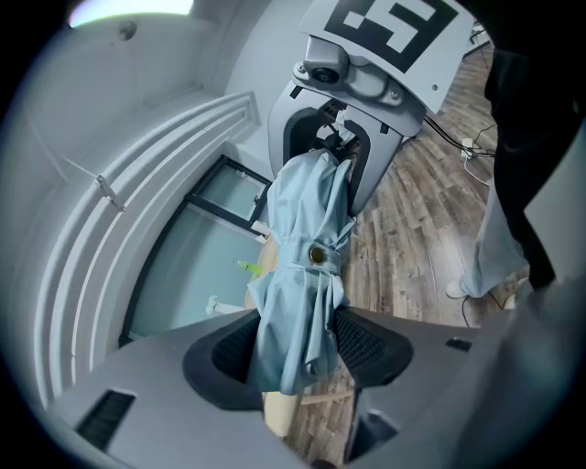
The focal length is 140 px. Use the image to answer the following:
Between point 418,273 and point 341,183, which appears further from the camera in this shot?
point 418,273

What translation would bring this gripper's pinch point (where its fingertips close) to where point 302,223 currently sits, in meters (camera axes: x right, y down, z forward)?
(-0.002, -0.063, -0.010)

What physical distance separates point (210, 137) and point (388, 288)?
102.62 inches

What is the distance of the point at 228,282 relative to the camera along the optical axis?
1.41 m

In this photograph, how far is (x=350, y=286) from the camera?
1144 millimetres

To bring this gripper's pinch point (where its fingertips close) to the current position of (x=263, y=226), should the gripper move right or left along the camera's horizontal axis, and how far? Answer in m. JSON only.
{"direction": "left", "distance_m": 0.309}

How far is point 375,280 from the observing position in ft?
3.16

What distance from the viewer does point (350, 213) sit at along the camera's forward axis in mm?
124

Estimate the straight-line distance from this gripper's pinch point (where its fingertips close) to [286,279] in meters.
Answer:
0.03

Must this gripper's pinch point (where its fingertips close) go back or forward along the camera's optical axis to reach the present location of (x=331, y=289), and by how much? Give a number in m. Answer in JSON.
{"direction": "back", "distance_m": 0.019}

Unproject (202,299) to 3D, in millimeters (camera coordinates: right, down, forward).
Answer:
(-953, 667, 1195)

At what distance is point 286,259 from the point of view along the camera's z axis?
9.9 centimetres

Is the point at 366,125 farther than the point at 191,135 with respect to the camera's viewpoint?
No

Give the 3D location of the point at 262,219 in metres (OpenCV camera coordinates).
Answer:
(-0.459, -0.232, 1.905)

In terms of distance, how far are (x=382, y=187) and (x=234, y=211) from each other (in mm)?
1798

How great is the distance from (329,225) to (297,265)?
3.8cm

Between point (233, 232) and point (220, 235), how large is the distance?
0.18 metres

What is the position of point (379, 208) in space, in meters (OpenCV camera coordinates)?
(0.838, -0.272, 1.224)

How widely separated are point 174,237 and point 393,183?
7.810 ft

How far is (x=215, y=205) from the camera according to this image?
4.997ft

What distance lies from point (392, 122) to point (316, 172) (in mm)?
70

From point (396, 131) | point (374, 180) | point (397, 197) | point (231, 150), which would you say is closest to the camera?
point (396, 131)

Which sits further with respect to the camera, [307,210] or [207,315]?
[207,315]

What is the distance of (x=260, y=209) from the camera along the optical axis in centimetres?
189.6

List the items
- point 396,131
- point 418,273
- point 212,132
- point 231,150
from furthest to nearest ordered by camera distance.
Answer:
point 231,150, point 212,132, point 418,273, point 396,131

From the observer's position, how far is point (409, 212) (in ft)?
3.03

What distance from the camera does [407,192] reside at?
3.257ft
